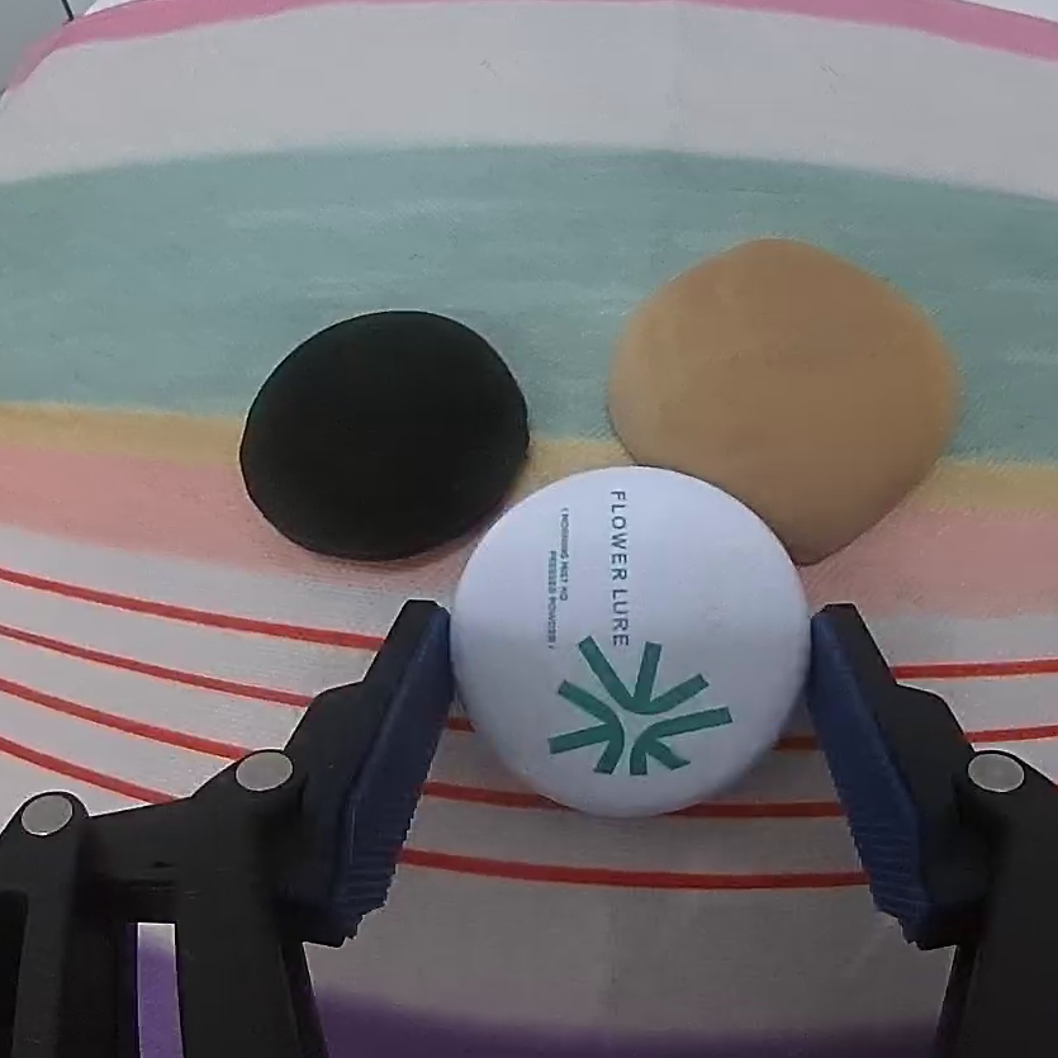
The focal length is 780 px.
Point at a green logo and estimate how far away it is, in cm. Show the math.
Location: (632, 702)
Edge pixels: (571, 702), (731, 718)
Span in pixels = sqrt((731 - 571)^2 + (718 - 702)^2) = 161 px
Real span ≈ 2.4 cm
Distance from the camera = focal length * real span / span in pixels = 780 * 2.4 / 161 = 11.6 cm
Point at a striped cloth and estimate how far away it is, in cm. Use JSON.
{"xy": [28, 582], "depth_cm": 12.9}
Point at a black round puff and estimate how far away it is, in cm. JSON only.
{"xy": [387, 439], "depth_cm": 14.0}
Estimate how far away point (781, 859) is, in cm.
11.2
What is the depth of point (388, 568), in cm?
13.6
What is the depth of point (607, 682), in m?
0.113
